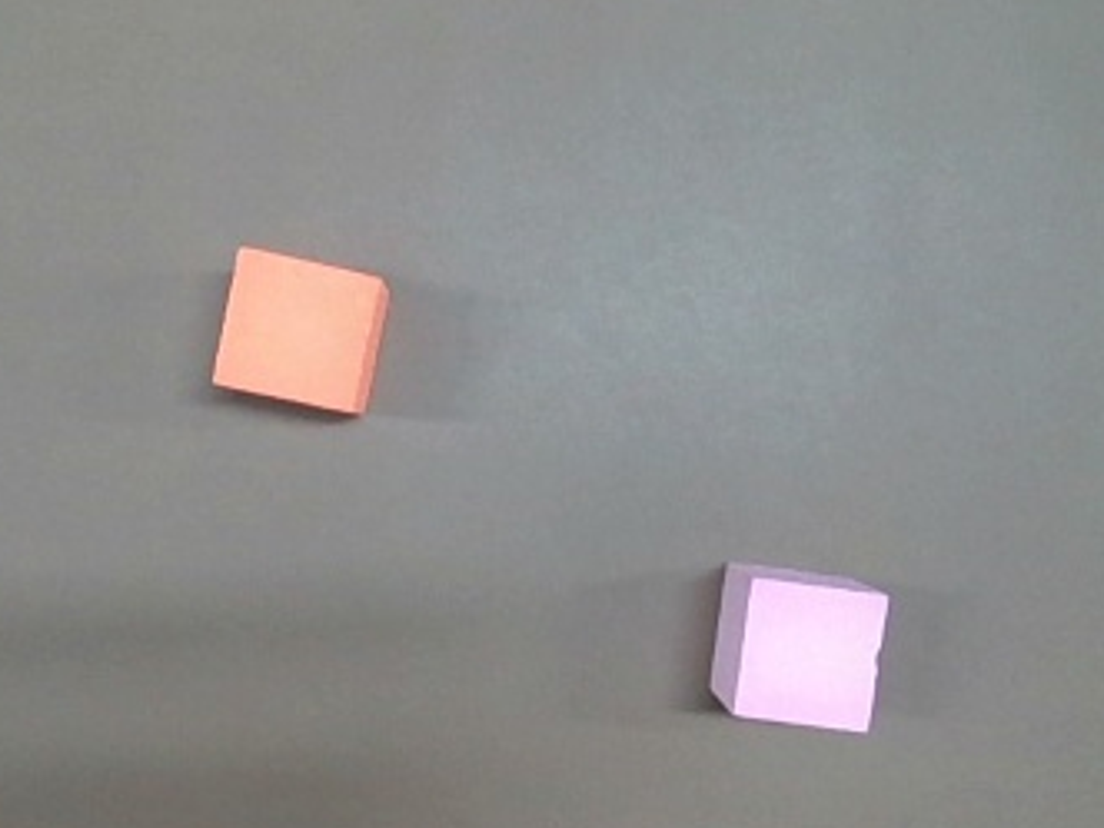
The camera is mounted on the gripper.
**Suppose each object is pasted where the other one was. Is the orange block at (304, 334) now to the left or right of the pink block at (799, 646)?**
right

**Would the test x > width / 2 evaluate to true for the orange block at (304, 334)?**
no

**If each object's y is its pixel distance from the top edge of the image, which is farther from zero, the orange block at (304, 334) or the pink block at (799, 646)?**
the pink block

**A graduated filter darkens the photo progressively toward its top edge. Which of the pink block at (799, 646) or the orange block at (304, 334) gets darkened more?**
the orange block

